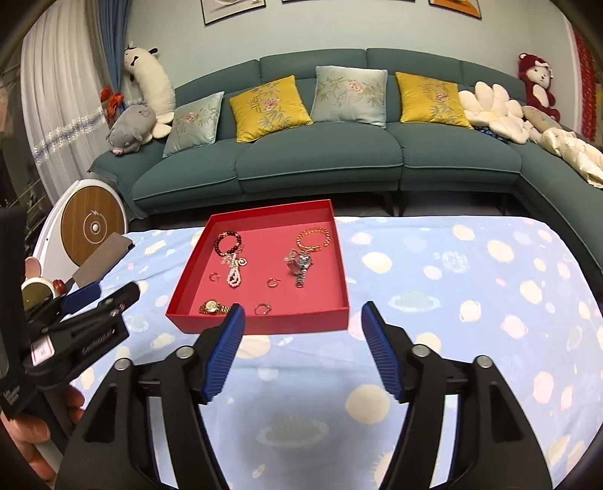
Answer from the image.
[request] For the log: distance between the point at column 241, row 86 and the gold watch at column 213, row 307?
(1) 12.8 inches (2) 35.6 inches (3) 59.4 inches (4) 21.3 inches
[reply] 3
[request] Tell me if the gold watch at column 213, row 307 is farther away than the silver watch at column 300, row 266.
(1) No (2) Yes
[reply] 1
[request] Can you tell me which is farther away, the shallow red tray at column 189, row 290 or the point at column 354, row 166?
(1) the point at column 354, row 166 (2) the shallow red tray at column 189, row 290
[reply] 1
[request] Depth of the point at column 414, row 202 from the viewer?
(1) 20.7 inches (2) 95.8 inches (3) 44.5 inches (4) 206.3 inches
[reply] 3
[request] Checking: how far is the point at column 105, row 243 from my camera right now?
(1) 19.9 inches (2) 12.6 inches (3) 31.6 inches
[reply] 1
